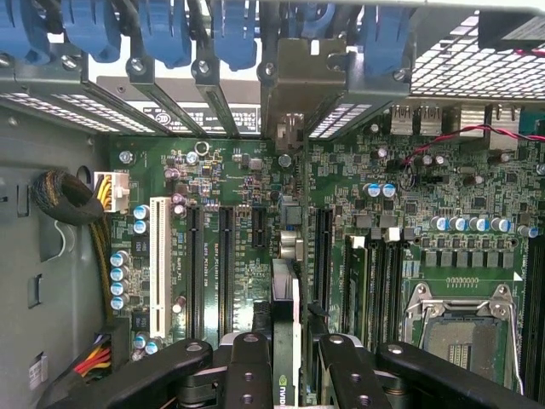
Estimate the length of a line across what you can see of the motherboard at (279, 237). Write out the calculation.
Physical size ≈ 27.4 cm
Opposite edges: (113, 218), (526, 266)
Apparent size = √((526 − 113)² + (266 − 218)²) = 416 px
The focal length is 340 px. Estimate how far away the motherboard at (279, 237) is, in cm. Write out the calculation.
Distance from the camera = focal length × physical size / apparent size = 340 × 27.4 / 416 = 22.4 cm
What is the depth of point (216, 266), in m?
0.216
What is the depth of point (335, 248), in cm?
21.8
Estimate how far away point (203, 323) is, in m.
0.216
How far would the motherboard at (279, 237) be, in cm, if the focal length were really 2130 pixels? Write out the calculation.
Distance from the camera = focal length × physical size / apparent size = 2130 × 27.4 / 416 = 140.3 cm
